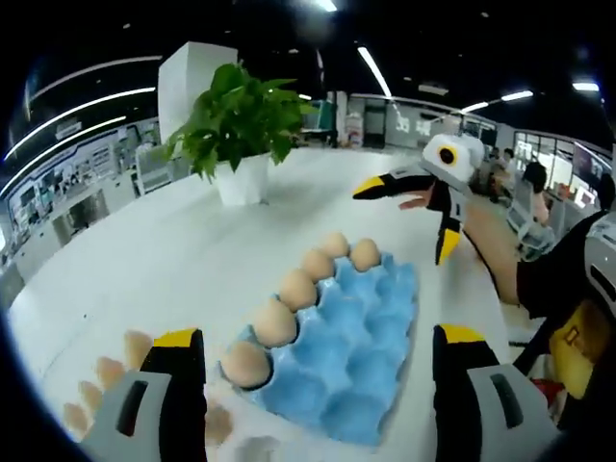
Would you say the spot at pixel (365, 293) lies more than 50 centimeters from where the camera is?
No

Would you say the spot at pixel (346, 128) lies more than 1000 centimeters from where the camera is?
No

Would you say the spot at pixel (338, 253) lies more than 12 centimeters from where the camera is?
Yes

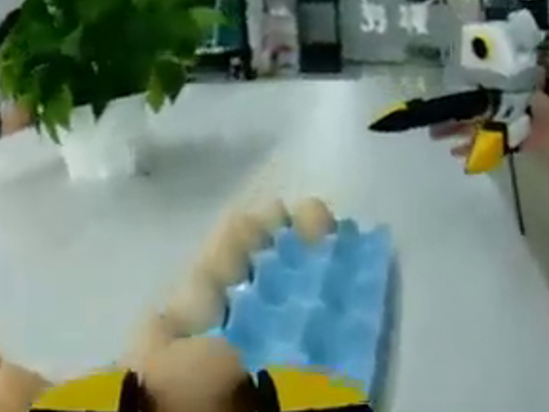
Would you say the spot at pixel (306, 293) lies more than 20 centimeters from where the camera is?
Yes

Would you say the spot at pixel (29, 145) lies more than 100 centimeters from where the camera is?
No

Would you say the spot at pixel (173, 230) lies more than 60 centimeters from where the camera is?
No

